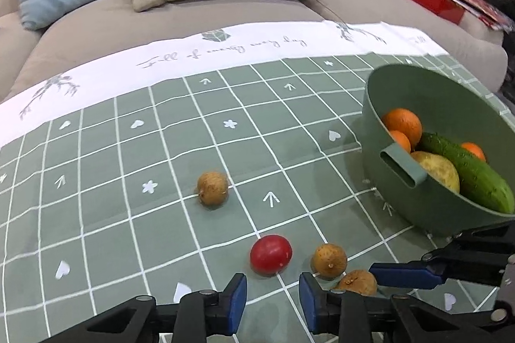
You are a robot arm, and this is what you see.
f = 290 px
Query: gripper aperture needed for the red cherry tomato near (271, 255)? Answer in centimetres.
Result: Roughly 3.2 cm.
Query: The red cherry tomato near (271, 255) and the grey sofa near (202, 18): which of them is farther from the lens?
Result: The grey sofa, I'd say.
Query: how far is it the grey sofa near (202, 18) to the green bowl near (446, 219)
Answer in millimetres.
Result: Looks like 536 mm.
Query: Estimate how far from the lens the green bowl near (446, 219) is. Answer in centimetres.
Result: 19.1 cm.
